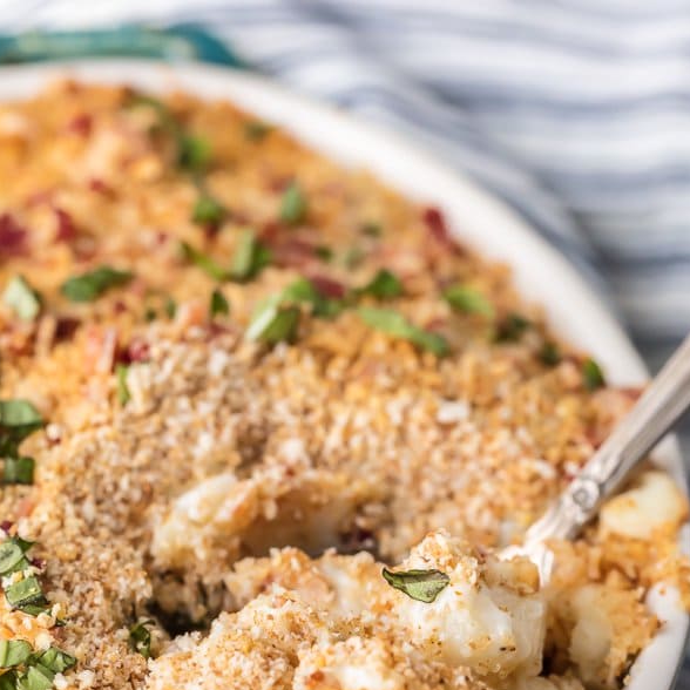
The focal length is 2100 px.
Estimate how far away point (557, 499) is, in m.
0.583
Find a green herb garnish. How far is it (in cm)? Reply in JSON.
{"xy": [404, 329], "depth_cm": 60.8}
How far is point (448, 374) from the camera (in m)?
0.606
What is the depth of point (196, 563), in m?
0.553
